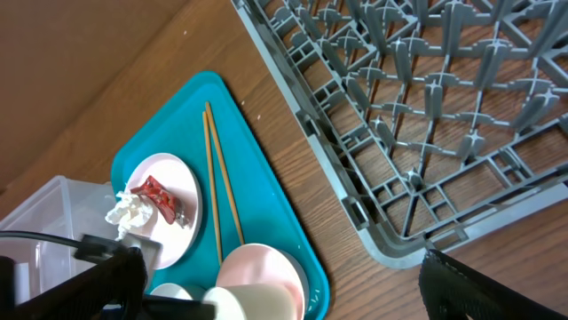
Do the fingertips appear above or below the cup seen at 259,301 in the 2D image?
In the 2D image, the fingertips are above the cup seen at 259,301.
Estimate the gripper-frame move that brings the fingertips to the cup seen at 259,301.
My fingers reach the cup seen at 259,301 once I move 23 millimeters left, 179 millimeters down and 131 millimeters forward.
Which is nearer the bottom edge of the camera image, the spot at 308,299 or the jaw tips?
The spot at 308,299 is closer to the bottom edge than the jaw tips.
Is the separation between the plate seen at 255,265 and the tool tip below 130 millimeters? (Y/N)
N
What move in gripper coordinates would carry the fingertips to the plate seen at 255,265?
Measured from the fingertips in the gripper's own frame, the plate seen at 255,265 lies 34 millimeters left, 196 millimeters down and 197 millimeters forward.
